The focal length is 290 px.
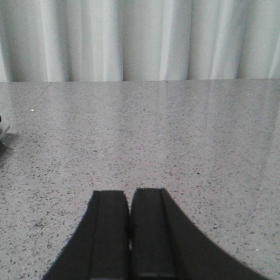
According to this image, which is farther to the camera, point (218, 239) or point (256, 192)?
point (256, 192)

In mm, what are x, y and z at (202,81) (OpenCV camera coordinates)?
(147, -139, 690)

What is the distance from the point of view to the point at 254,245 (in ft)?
0.749

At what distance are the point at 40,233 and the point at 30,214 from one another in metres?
0.027

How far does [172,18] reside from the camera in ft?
2.126

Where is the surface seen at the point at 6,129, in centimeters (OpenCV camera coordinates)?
(-17.3, -1.4, 36.3)

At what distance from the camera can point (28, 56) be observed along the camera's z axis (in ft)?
2.217

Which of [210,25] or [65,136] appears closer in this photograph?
[65,136]

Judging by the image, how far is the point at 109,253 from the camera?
76mm

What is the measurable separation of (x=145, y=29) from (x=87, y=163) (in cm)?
45.4

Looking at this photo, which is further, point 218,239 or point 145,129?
point 145,129

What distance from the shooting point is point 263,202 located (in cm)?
27.7

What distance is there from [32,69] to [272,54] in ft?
1.898

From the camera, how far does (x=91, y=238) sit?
81 mm

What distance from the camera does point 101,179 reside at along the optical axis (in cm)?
30.2

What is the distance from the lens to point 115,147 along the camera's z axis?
369 millimetres

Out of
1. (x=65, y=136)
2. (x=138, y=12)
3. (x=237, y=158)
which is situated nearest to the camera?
(x=237, y=158)

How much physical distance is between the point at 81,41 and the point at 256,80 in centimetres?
42.6

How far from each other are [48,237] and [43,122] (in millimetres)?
248

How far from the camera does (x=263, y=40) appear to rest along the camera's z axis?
27.28 inches

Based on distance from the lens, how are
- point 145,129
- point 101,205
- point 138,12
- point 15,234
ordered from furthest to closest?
1. point 138,12
2. point 145,129
3. point 15,234
4. point 101,205

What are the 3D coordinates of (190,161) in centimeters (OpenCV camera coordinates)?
(5.9, 2.5, 34.3)

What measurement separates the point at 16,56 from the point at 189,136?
1.584ft
